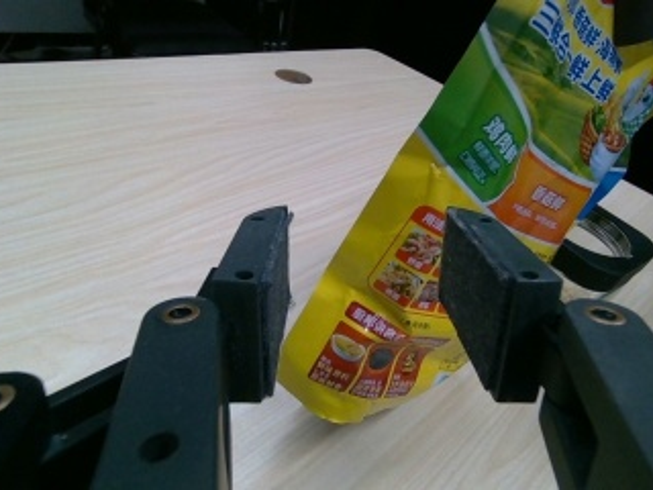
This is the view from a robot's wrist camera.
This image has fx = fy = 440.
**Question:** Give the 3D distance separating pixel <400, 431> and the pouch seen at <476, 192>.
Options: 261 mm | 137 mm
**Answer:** 137 mm

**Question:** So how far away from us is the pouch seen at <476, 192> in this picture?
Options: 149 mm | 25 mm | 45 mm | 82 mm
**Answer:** 149 mm

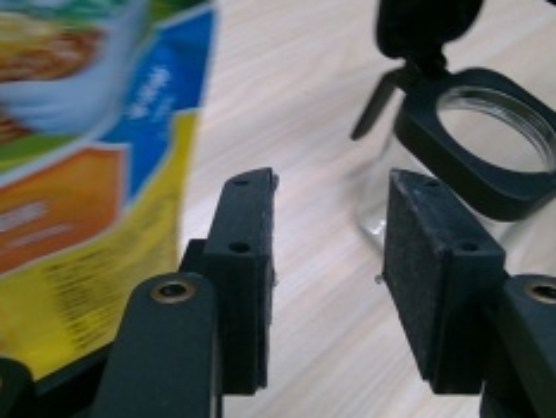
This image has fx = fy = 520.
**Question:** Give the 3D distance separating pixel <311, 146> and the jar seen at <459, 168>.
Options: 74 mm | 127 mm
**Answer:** 127 mm

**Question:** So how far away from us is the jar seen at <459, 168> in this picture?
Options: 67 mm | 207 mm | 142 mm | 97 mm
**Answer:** 207 mm

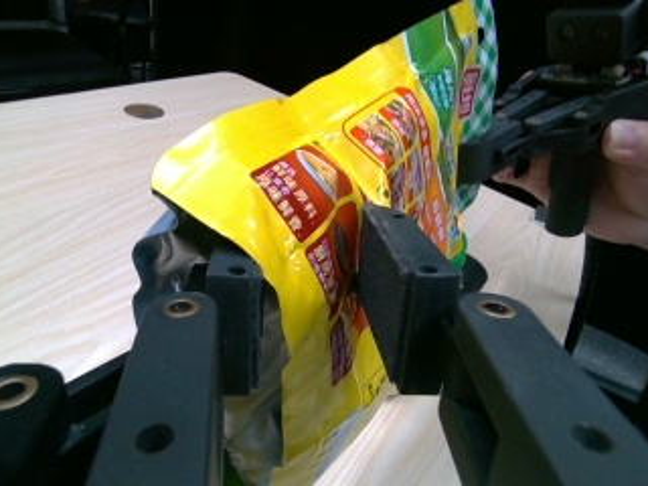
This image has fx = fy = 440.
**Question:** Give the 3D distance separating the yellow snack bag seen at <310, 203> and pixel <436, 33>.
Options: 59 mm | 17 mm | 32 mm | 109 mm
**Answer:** 109 mm

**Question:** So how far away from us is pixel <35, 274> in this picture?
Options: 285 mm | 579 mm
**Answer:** 285 mm

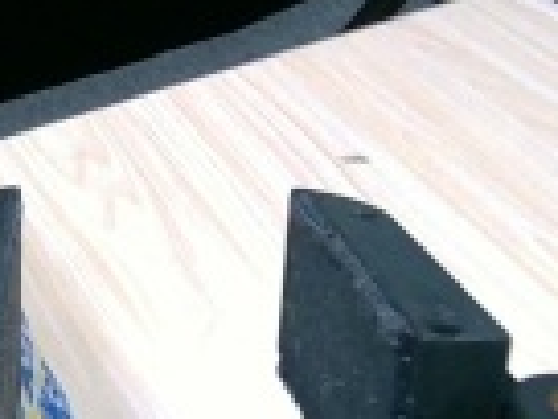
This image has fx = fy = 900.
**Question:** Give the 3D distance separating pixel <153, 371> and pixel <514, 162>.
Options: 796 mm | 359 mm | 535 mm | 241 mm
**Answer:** 241 mm

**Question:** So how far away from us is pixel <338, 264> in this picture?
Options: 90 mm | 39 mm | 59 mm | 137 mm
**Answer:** 90 mm

